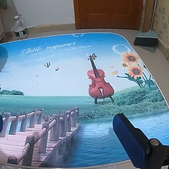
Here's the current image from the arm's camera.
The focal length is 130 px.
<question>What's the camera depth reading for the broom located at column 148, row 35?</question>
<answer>127.8 centimeters</answer>
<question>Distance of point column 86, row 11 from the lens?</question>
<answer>144.8 centimeters</answer>
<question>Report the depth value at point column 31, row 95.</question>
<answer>22.5 centimeters</answer>
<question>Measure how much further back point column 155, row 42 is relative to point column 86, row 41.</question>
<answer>93.4 centimeters</answer>
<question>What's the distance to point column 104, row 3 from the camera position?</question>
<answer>137.1 centimeters</answer>
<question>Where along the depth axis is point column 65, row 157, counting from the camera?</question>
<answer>15.5 centimeters</answer>
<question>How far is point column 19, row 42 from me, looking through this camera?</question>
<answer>36.7 centimeters</answer>
